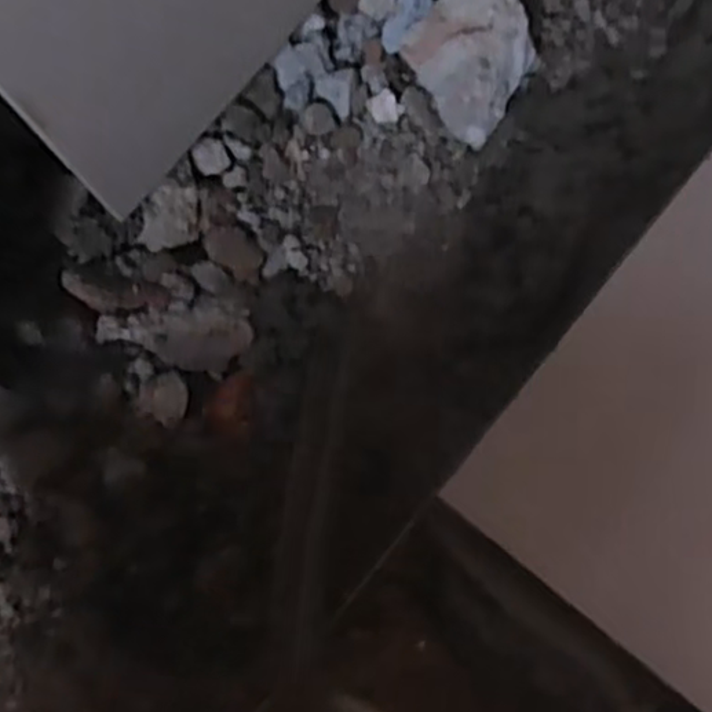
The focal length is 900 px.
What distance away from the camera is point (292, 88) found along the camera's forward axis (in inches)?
18.04

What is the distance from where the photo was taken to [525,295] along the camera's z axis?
443mm

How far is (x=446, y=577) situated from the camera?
42.2cm

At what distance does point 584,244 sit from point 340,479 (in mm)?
167

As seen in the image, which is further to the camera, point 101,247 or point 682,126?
point 682,126

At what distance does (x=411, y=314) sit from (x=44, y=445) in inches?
7.21

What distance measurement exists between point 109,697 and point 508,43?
0.36 metres

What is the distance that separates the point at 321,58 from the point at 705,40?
197mm

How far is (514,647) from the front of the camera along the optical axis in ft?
1.37

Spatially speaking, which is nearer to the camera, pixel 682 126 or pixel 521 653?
pixel 521 653

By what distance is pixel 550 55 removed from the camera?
1.529 ft

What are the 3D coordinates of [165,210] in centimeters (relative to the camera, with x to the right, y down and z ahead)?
(-8.4, -6.4, 42.9)

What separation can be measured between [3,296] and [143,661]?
0.594ft

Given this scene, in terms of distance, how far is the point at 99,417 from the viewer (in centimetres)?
44.1

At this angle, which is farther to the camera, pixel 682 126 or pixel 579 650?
pixel 682 126

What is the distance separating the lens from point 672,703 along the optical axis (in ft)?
1.40

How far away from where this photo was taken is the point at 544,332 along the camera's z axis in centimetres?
44.4

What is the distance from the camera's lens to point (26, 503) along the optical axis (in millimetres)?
437

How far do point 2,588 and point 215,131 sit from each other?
23.5 cm

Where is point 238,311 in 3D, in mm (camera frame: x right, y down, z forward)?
(-54, -19, 436)

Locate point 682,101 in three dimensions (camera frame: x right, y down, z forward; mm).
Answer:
(170, -132, 467)
